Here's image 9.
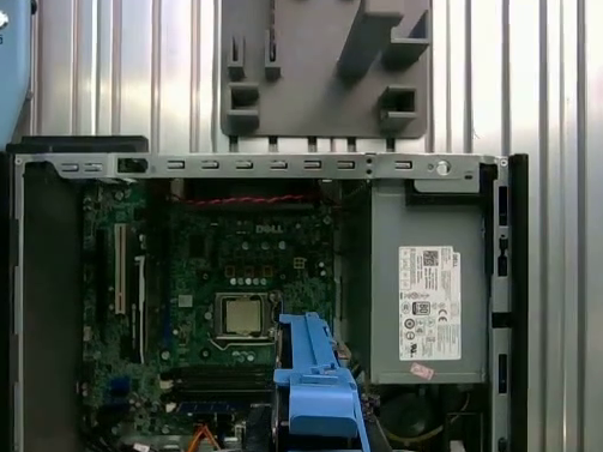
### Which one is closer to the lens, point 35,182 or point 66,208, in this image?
Point 35,182

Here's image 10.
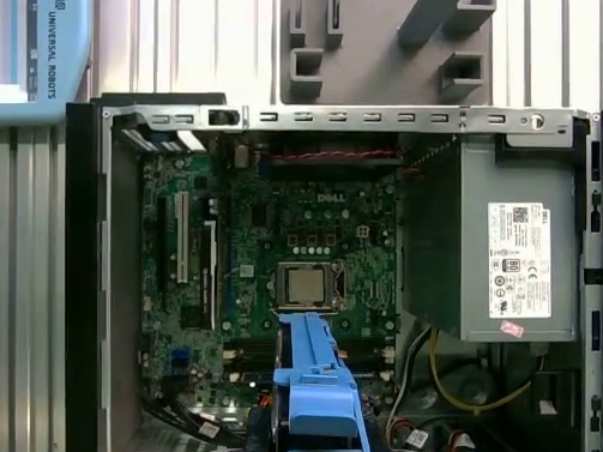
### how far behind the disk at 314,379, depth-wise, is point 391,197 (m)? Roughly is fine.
0.32m

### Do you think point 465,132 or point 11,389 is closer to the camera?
Point 465,132

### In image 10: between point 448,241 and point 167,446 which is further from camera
Point 167,446

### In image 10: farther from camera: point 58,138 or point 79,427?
Point 58,138

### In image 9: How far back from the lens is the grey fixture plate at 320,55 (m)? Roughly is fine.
0.48m

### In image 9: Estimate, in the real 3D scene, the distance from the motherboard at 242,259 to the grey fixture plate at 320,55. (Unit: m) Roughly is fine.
0.22m

